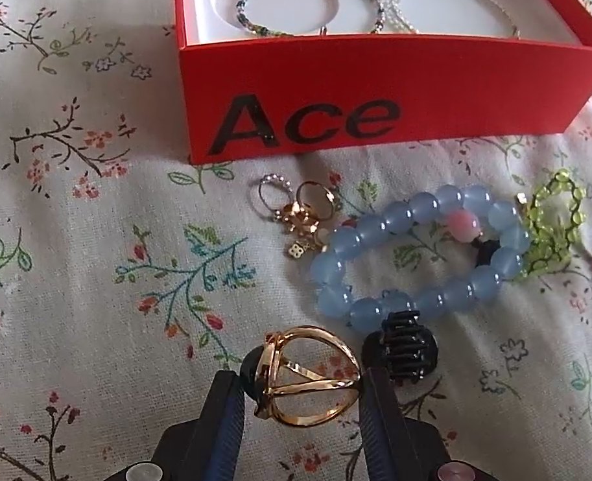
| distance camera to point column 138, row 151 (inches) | 7 |
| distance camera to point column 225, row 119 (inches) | 6 |
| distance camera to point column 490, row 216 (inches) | 7 |
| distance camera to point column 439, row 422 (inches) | 6 |
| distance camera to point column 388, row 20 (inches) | 7 |
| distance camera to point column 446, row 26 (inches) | 7 |
